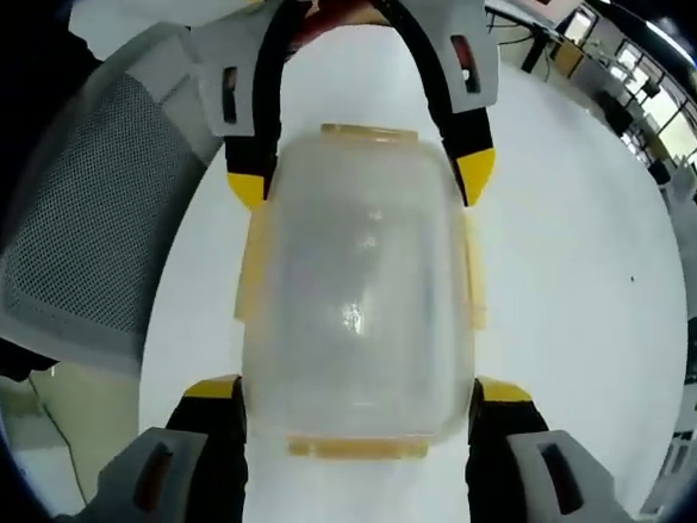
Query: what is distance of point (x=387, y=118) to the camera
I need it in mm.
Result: 247 millimetres
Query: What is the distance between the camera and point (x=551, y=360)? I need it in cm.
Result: 16.5 centimetres
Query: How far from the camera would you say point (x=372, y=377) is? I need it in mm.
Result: 161 millimetres
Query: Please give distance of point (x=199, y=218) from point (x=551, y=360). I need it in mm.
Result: 353 millimetres
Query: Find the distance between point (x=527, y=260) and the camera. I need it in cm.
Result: 19.6 centimetres
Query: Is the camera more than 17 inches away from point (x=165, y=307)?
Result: no
